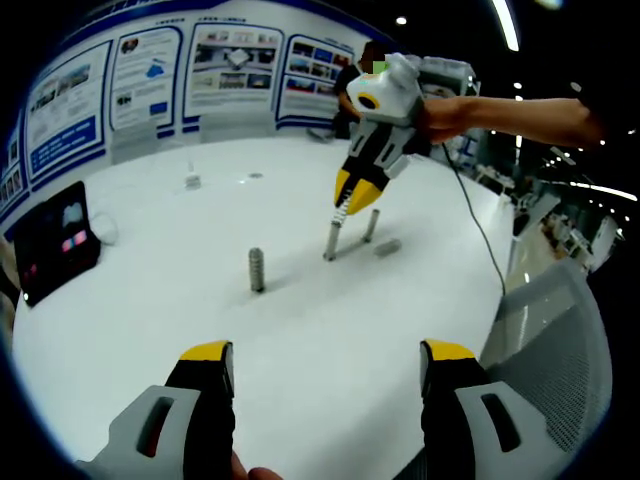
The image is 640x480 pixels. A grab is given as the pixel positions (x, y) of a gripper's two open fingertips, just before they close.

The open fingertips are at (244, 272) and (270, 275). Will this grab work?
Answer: Yes

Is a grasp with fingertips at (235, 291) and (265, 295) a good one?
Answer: No

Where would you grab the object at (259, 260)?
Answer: [[234, 275], [279, 271]]

